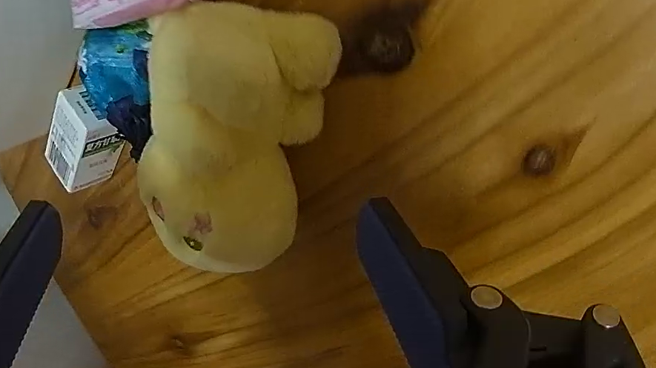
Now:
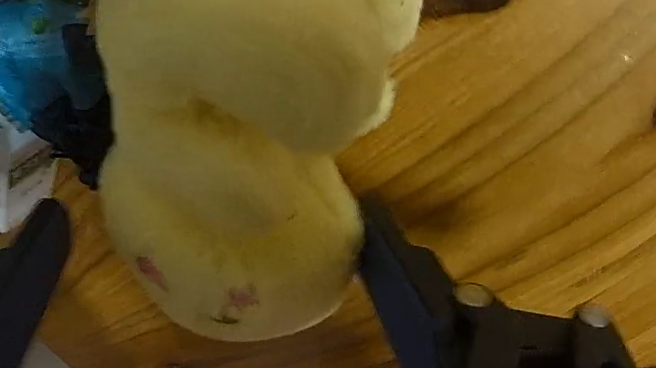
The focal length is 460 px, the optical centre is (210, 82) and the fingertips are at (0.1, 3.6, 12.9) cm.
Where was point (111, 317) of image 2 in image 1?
[136, 287]
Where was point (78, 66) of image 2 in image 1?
[140, 76]
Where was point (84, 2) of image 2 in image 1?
[149, 38]
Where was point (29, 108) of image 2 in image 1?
[107, 101]
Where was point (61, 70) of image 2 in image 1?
[130, 77]
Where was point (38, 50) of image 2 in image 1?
[118, 63]
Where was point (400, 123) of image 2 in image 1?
[331, 145]
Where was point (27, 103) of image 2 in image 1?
[106, 97]
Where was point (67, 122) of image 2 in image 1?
[130, 113]
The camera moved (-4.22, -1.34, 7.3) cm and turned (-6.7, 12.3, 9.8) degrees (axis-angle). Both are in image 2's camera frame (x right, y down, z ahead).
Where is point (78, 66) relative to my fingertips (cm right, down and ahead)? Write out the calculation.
In image 1: (140, 76)
Lens distortion: too large to triangulate
Estimated depth ≈ 13.1 cm
Right of the camera = (x - centre x) · depth / focal length = (78 - 210) · 13.1 / 460 = -3.8 cm
Down from the camera = (y - centre y) · depth / focal length = (66 - 82) · 13.1 / 460 = -0.5 cm
Offset = (right, down, depth) - fingertips = (-3.8, -0.5, 13.1) - (0.1, 3.6, 12.9) = (-3.9, -4.1, 0.2) cm
Between the fingers? no
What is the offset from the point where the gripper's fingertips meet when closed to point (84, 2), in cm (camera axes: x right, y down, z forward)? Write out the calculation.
In image 1: (149, 38)
Lens distortion: small
Corrected for the turn = (149, 38) rotated by (6.7, -12.3, -9.8) degrees = (30, 0)
Parallax in x = 30 - 84 = -54 px
Pixels from centre = 30 - 210 = -180 px
Depth = (focal length · move right - pixels from centre · move ahead) / parallax = (460 · (-4.22) - (-180) · 7.3) / (-54) = (-1941.2 - (-1314)) / (-54) = -627.2 / (-54) = 11.6 cm
Right of the camera = (x - centre x) · depth / focal length = (84 - 210) · 11.6 / 460 = -3.2 cm
Down from the camera = (y - centre y) · depth / focal length = (2 - 82) · 11.6 / 460 = -2.0 cm
Offset = (right, down, depth) - fingertips = (-3.2, -2.0, 11.6) - (0.1, 3.6, 12.9) = (-3.3, -5.6, -1.3) cm
Between the fingers? no
